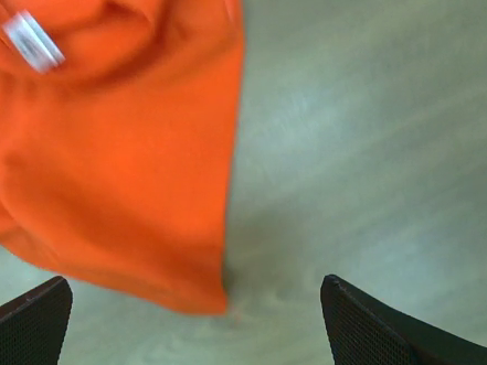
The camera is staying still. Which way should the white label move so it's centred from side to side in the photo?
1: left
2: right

2: right

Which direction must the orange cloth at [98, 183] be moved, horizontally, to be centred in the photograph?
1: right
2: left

1: right

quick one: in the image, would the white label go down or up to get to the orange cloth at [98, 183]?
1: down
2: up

1: down

